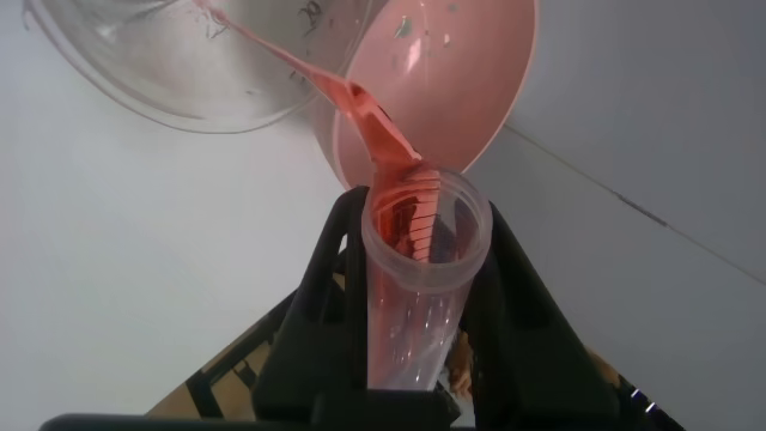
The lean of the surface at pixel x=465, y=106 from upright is 17 deg.
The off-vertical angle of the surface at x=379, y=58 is 85 deg.
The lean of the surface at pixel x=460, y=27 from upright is 34 deg.
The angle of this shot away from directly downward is 59 deg.
